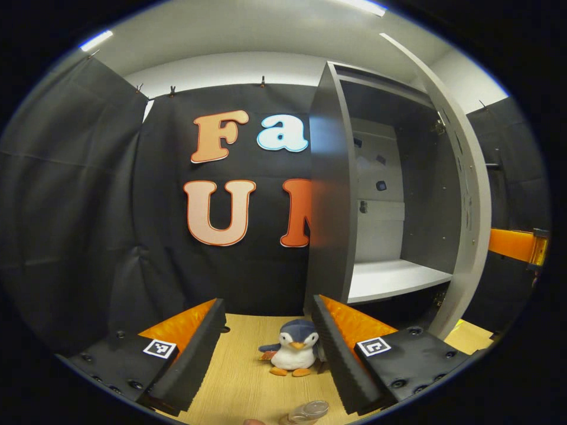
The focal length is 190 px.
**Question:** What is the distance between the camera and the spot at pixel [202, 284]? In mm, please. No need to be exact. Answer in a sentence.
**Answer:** From the viewpoint of this photo, the spot at pixel [202, 284] is 729 mm away.

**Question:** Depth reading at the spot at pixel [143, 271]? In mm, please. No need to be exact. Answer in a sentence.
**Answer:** The distance between the lens and the spot at pixel [143, 271] is 668 mm.

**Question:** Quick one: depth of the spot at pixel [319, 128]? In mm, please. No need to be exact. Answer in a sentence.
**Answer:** The camera sees the spot at pixel [319, 128] at a depth of 526 mm.

